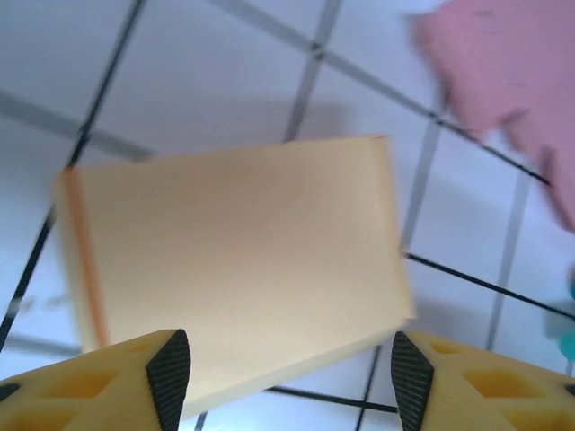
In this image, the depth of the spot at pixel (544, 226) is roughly 29.3 cm.
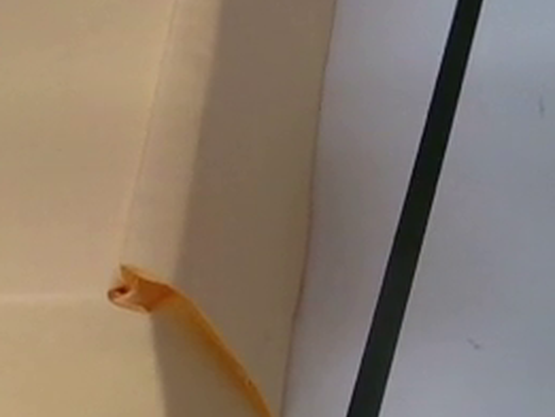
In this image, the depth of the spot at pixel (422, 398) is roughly 10.8 cm.
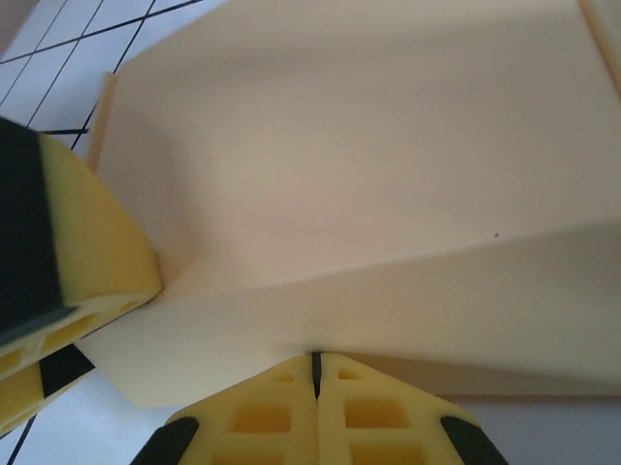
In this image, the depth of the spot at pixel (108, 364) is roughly 11.7 cm.
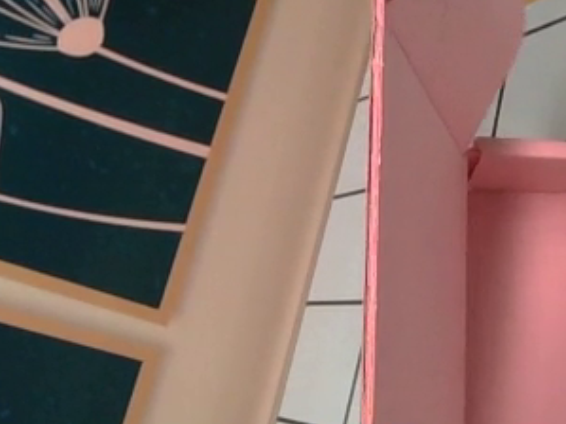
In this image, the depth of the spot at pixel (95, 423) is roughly 60.3 cm.
